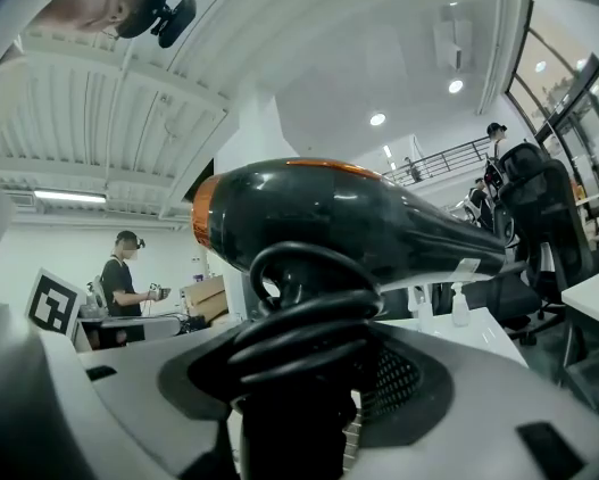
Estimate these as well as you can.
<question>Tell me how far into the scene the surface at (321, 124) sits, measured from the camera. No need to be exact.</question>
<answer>17 feet</answer>
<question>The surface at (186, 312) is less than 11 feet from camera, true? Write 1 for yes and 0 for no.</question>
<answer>1</answer>
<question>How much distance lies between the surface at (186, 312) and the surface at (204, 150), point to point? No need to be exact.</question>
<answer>6 feet</answer>
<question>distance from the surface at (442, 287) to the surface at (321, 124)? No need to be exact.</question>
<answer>20 feet</answer>
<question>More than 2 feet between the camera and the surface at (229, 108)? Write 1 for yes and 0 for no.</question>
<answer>1</answer>
